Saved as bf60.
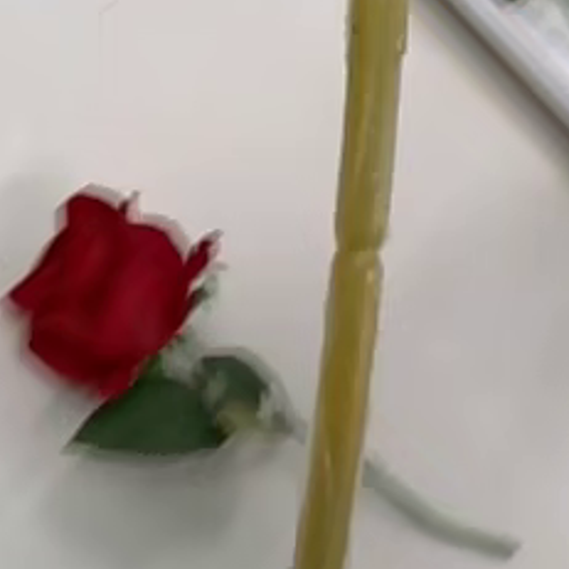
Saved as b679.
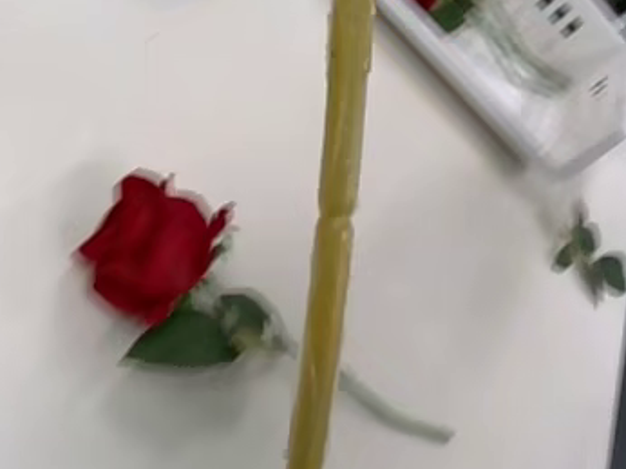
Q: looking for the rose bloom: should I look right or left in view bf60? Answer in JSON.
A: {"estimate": "left"}
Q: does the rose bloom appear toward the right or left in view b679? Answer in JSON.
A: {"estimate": "left"}
